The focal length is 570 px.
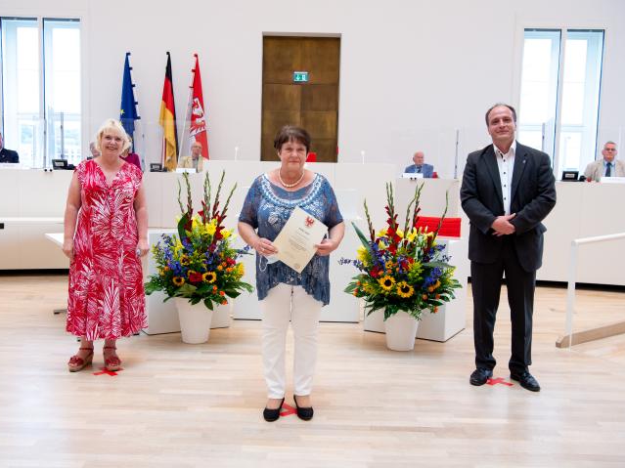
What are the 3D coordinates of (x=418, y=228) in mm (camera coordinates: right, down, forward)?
(747, -42, 4033)

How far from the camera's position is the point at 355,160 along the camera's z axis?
369 inches

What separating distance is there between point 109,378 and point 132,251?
0.75m

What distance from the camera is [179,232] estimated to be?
12.8 feet

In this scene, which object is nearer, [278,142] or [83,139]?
[278,142]

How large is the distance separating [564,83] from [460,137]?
235 cm

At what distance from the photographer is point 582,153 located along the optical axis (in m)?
9.51

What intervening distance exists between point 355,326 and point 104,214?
230 cm

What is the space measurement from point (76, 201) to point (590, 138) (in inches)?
346

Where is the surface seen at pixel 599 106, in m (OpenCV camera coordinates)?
(4.76, -2.11, 9.55)

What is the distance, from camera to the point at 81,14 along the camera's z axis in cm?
900

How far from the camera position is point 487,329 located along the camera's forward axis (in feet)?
11.2

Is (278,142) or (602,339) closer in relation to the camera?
(278,142)

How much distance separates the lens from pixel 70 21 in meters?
9.24

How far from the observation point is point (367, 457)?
2.39m

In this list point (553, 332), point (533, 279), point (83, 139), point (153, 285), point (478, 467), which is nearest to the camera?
point (478, 467)

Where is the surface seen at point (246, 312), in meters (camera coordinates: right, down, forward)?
(-0.56, 0.66, 4.80)

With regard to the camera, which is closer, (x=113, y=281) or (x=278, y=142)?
(x=278, y=142)

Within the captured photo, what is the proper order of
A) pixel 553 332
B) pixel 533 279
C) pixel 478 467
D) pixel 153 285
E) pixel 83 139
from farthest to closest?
pixel 83 139, pixel 553 332, pixel 153 285, pixel 533 279, pixel 478 467

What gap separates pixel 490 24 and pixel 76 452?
898 centimetres

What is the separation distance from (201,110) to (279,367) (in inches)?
275

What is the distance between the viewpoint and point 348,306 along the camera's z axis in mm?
4787

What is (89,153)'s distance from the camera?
9.29 metres
